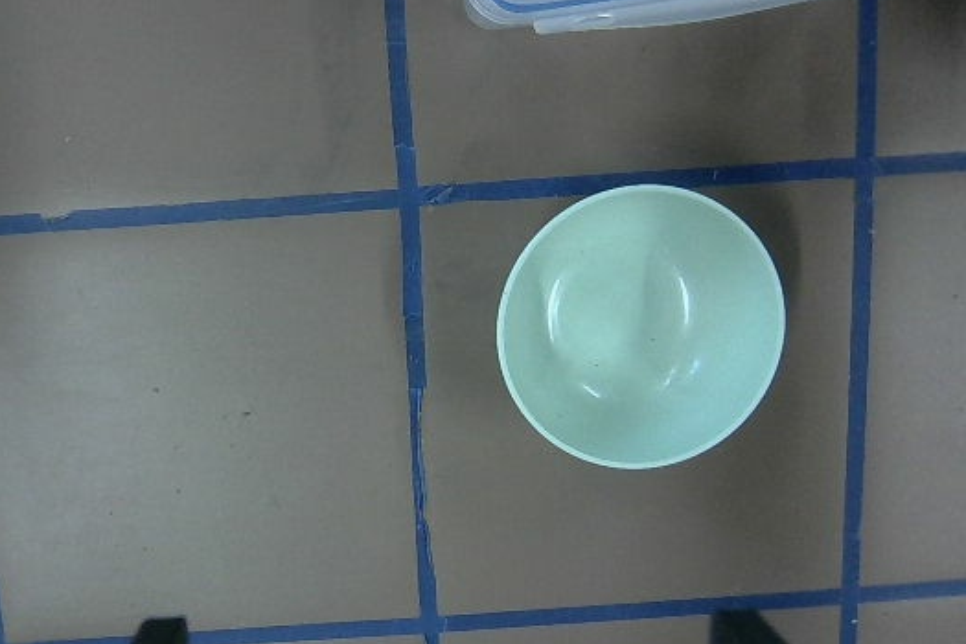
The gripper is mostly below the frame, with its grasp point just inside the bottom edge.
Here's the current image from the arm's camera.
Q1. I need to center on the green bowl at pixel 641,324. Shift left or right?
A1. right

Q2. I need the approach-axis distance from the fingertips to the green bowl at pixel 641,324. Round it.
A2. ~12 inches

